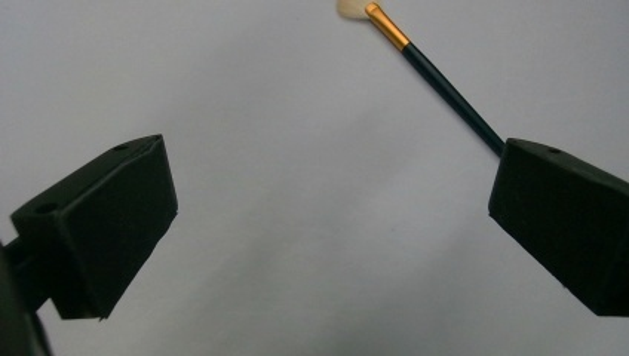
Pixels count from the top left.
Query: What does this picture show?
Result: Two black gripper fingers are open above a plain pale surface, with a slim dark-handled brush lying near the top right.
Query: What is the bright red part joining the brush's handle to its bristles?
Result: It's gold or copper-coloured, not red.
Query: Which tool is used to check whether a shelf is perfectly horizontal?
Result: A spirit level.
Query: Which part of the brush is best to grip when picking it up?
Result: The handle, to avoid crushing the bristles.
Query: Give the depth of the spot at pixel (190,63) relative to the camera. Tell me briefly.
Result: 190 mm.
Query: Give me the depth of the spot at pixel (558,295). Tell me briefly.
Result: It's 157 mm away.
